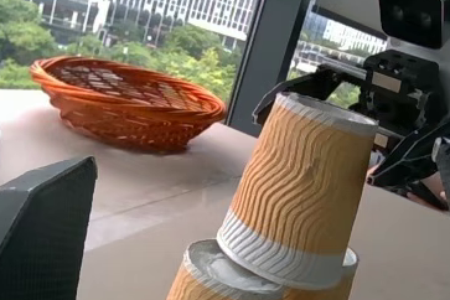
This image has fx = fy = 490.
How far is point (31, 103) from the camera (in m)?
0.687
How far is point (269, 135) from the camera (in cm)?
24.8
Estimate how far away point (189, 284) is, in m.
0.231
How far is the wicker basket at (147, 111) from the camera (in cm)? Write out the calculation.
True span ≈ 20.9 cm
Opposite edges: (40, 84), (207, 126)
Span in the image = √((207 - 40)² + (126 - 84)²) = 172 px
Depth = focal length · true span / span in the image = 490 · 20.9 / 172 = 59.5 cm
